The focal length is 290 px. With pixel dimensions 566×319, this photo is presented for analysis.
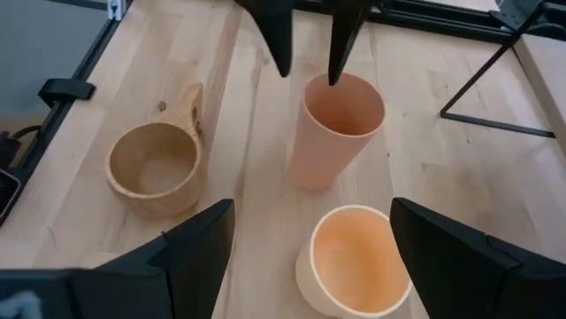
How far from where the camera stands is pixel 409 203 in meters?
0.10

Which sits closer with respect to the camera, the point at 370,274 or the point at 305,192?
the point at 370,274

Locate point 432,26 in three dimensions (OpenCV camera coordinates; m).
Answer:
(0.287, -0.262, 0.550)

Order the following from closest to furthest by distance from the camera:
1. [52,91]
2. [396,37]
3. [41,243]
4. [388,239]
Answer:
1. [388,239]
2. [41,243]
3. [52,91]
4. [396,37]

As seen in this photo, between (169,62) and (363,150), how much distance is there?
0.31 meters

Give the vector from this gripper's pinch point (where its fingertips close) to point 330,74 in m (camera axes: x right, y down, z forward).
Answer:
(0.024, -0.084, 0.109)

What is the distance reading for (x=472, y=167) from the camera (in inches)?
15.86

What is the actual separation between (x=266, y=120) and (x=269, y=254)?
18.0cm

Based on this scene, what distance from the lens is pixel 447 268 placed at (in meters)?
0.07

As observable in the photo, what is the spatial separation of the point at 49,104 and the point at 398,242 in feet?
1.49

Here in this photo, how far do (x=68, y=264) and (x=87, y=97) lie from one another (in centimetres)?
21.1

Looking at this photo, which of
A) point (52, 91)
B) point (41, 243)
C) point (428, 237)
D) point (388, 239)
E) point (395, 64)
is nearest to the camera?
point (428, 237)

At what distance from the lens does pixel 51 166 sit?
12.55 inches

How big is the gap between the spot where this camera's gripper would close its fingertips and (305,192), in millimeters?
239

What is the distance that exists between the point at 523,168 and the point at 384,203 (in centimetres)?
23.9

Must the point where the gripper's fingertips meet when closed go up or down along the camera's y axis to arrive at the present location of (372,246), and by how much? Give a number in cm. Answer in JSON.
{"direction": "down", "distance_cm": 6.3}

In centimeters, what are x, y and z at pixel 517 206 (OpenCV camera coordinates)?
(31.3, 6.1, 37.9)

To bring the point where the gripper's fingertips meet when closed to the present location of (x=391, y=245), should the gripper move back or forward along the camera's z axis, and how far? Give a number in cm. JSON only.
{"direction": "forward", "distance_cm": 13.9}

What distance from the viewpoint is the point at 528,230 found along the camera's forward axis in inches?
14.27

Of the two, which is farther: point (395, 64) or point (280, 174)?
point (395, 64)

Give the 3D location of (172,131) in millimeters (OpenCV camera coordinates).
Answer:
(-118, -31, 299)

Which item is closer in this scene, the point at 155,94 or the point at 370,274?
the point at 370,274

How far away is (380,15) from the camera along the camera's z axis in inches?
21.22

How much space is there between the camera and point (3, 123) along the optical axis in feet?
1.11

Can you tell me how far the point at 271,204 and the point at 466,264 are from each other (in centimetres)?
27.3

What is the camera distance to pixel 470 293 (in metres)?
0.07

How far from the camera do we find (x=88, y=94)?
1.207ft
